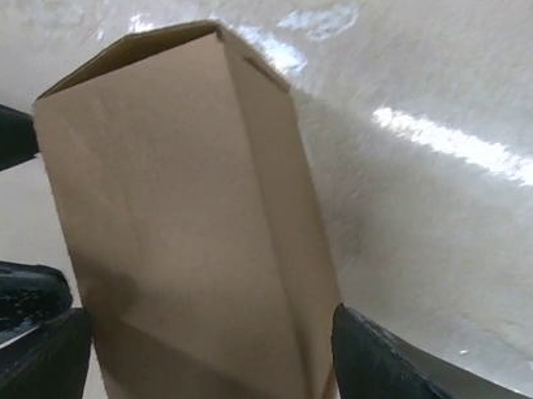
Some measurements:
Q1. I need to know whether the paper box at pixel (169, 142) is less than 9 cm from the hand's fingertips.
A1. yes

